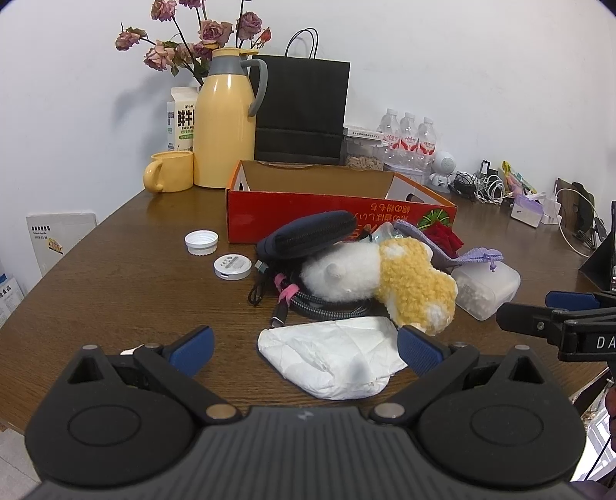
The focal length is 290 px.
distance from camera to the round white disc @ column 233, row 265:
30 centimetres
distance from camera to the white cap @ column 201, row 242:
32 centimetres
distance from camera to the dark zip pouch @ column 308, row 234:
22 centimetres
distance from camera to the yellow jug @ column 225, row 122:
52 centimetres
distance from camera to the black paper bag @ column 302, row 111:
66 centimetres
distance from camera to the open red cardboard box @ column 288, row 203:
34 centimetres
